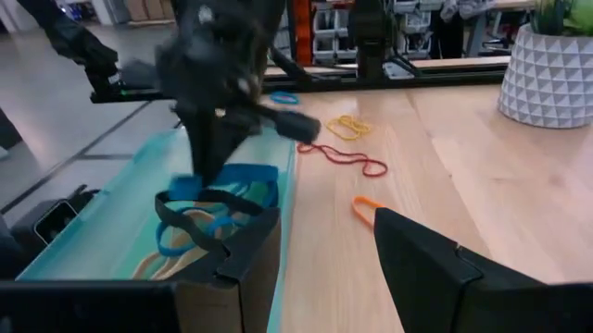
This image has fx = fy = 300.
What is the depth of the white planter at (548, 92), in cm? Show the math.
Physical size ≈ 12.2 cm
Opposite edges: (542, 126), (560, 36)
Apparent size = sqrt((560 - 542)^2 + (126 - 36)^2) = 92 px
Depth = focal length * physical size / apparent size = 300 * 12.2 / 92 = 39.8 cm
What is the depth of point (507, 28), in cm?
311.9
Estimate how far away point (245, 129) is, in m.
0.26
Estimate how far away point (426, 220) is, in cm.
31.1
